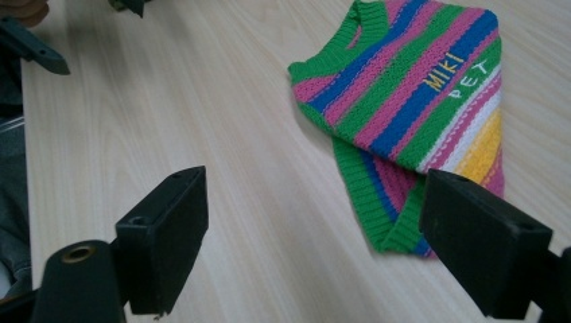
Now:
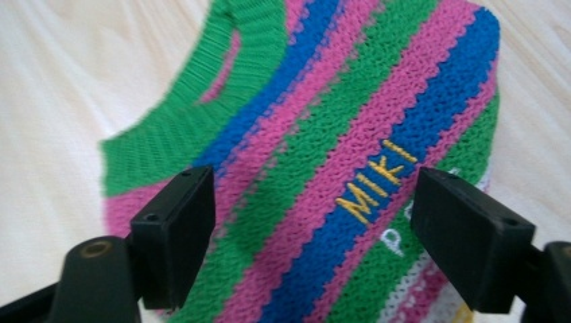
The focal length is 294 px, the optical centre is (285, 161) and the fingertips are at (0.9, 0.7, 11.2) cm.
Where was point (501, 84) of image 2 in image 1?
[500, 35]
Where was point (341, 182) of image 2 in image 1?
[425, 72]
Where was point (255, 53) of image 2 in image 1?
[372, 32]
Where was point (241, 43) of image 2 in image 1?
[364, 29]
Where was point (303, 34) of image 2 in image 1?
[397, 23]
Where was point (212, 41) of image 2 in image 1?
[346, 29]
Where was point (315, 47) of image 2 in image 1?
[404, 28]
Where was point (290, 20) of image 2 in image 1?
[390, 19]
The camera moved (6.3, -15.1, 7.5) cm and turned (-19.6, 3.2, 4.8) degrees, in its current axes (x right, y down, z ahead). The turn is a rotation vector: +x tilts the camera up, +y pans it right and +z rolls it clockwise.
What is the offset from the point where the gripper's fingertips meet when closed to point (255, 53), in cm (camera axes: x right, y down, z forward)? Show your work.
Match in image 1: (372, 32)
Lens distortion: small
Without the rotation = (372, 32) rotated by (19.6, -3.2, -4.8) degrees = (356, -121)
Disparity in y = -121 - 53 = -174 px
Pixels from centre = -121 - 161 = -282 px
Depth = (focal length · move down - pixels from centre · move ahead) / disparity = (294 · (-15.1) - (-282) · 7.5) / (-174) = (-4439.4 - (-2115)) / (-174) = -2324.4 / (-174) = 13.4 cm
Right of the camera = (x - centre x) · depth / focal length = (255 - 285) · 13.4 / 294 = -1.4 cm
Down from the camera = (y - centre y) · depth / focal length = (53 - 161) · 13.4 / 294 = -4.9 cm
From the fingertips = (right, down, depth) - fingertips = (-1.4, -4.9, 13.4) - (0.9, 0.7, 11.2) = (-2.3, -5.6, 2.2) cm
Would the fingertips close on that exact spot? no
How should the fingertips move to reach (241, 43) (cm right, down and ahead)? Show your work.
Match in image 1: (364, 29)
Lens distortion: small
Without the rotation = (364, 29) rotated by (19.6, -3.2, -4.8) degrees = (346, -125)
Disparity in y = -125 - 43 = -168 px
Pixels from centre = -125 - 161 = -286 px
Depth = (focal length · move down - pixels from centre · move ahead) / disparity = (294 · (-15.1) - (-286) · 7.5) / (-168) = (-4439.4 - (-2145)) / (-168) = -2294.4 / (-168) = 13.7 cm
Right of the camera = (x - centre x) · depth / focal length = (241 - 285) · 13.7 / 294 = -2.1 cm
Down from the camera = (y - centre y) · depth / focal length = (43 - 161) · 13.7 / 294 = -5.5 cm
From the fingertips = (right, down, depth) - fingertips = (-2.1, -5.5, 13.7) - (0.9, 0.7, 11.2) = (-3.0, -6.2, 2.5) cm
Would the fingertips close on that exact spot? no
